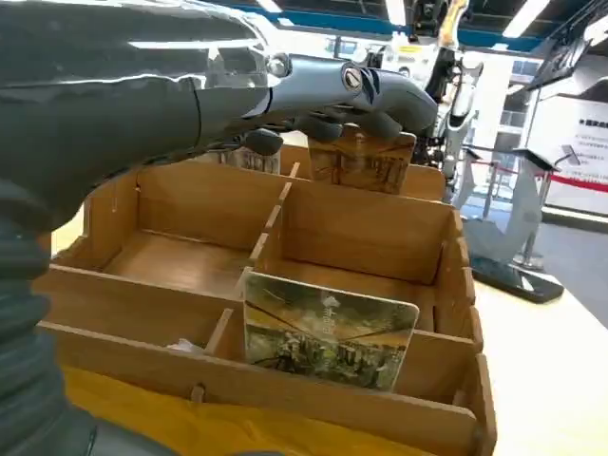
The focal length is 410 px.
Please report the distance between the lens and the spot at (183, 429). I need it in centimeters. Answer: 13.5 centimeters.
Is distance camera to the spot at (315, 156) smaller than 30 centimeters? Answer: Yes.
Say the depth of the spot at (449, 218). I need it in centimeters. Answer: 22.8 centimeters.
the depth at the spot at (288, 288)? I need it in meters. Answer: 0.124 meters.
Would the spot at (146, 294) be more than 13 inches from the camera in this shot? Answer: No.
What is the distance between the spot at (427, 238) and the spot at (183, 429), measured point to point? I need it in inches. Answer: 6.3 inches.
